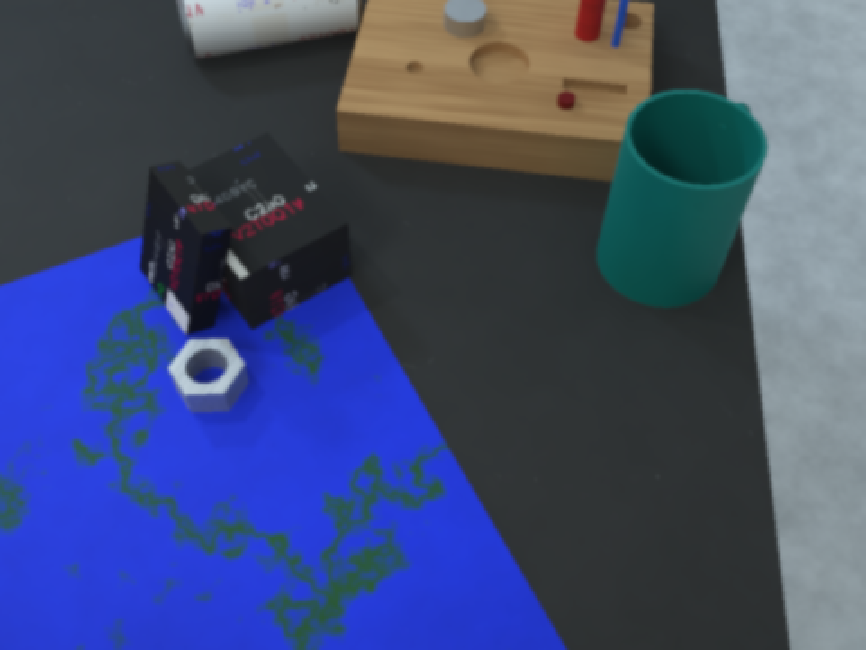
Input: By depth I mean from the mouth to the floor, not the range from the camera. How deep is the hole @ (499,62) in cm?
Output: 0.9 centimetres
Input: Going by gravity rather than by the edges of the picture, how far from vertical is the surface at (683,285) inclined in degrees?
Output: 0 deg
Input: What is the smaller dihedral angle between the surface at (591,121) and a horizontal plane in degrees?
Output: 0 deg
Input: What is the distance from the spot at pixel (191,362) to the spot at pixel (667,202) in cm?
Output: 28.9 centimetres
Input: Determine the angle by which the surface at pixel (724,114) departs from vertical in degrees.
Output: 1 deg
